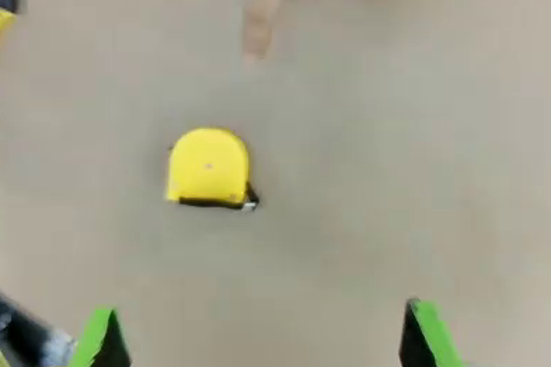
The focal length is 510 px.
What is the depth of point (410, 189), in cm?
38.1
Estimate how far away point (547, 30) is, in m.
0.357
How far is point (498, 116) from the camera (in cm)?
36.9
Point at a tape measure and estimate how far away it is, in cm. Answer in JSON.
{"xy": [208, 168], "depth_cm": 36.9}
